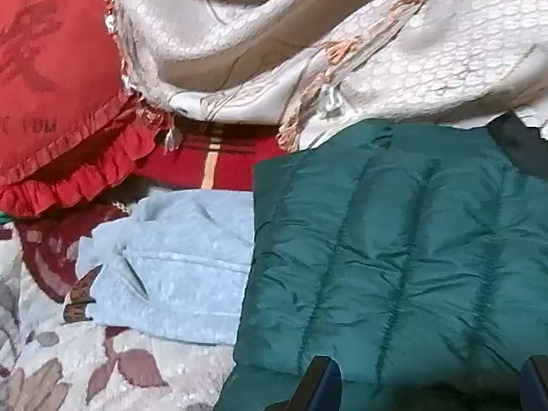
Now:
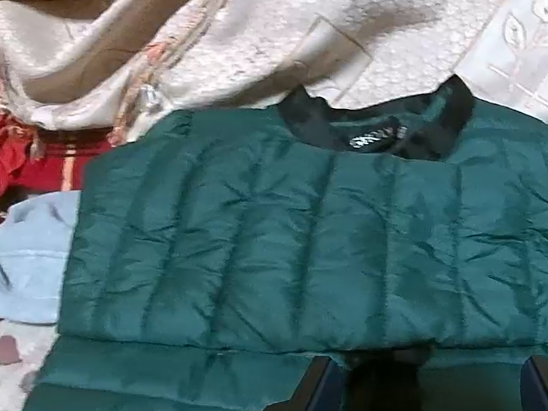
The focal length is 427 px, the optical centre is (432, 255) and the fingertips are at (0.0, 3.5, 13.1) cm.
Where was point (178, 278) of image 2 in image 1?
[418, 313]
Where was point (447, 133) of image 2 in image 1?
out of view
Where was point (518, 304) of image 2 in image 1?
out of view
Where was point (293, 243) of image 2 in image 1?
out of view
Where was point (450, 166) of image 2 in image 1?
out of view
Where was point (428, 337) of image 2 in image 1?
out of view
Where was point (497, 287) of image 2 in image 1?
out of view
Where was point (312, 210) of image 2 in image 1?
out of view
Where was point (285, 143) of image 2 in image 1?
[519, 174]
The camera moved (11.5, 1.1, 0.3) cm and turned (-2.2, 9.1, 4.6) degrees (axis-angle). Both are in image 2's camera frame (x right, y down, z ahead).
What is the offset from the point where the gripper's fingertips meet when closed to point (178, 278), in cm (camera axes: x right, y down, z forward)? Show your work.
Match in image 1: (418, 313)
Lens distortion: too large to triangulate
Depth ≈ 22.9 cm
Right of the camera ≈ -15.7 cm
Down from the camera ≈ 1.4 cm
Offset = (right, down, depth) - fingertips = (-15.7, 1.4, 22.9) - (0.0, 3.5, 13.1) = (-15.7, -2.1, 9.8) cm
Would the fingertips close on that exact spot? no
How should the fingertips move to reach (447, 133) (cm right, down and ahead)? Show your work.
Match in image 1: out of view, so can't triangulate
Depth ≈ 33.5 cm
Right of the camera ≈ 1.2 cm
Down from the camera ≈ -9.9 cm
Offset = (right, down, depth) - fingertips = (1.2, -9.9, 33.5) - (0.0, 3.5, 13.1) = (1.2, -13.4, 20.4) cm
Would the fingertips close on that exact spot? no
